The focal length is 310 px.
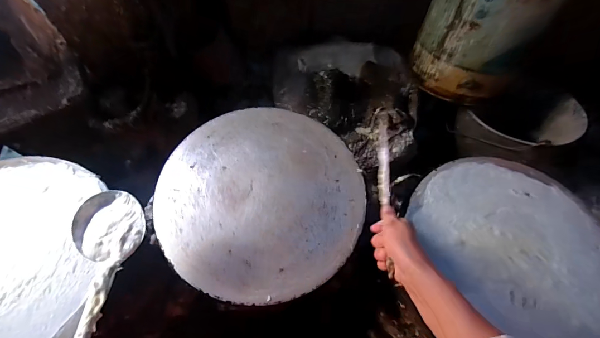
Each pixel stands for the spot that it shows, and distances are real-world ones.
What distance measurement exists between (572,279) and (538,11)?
21.28 inches

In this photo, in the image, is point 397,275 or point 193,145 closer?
point 397,275

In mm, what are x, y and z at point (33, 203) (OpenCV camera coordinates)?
(-449, 59, 529)

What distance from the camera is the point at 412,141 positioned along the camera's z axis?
2.871 ft

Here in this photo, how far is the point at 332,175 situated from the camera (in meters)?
0.593

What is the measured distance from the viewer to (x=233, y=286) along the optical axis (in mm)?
498

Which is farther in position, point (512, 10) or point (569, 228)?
point (512, 10)

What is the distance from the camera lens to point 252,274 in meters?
0.505

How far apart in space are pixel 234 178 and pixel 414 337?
45.3cm

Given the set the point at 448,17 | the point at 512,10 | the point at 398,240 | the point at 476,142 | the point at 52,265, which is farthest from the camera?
the point at 476,142

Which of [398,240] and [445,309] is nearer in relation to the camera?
[445,309]

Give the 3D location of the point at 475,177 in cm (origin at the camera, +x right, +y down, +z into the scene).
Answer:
(33.0, 1.6, 59.0)

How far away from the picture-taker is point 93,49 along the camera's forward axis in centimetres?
73.8

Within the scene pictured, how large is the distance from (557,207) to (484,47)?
1.292 feet

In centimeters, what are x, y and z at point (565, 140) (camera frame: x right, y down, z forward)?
(71.3, -7.6, 84.3)

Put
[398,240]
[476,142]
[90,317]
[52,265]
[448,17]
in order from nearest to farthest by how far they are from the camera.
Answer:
1. [90,317]
2. [398,240]
3. [52,265]
4. [448,17]
5. [476,142]

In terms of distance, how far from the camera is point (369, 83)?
89.6cm

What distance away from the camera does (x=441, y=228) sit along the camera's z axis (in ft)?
1.774

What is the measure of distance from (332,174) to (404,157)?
373 mm

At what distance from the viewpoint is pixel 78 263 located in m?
0.499

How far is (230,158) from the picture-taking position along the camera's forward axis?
23.55 inches

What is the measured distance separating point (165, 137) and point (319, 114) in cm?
42.1

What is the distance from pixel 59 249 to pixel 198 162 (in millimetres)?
257
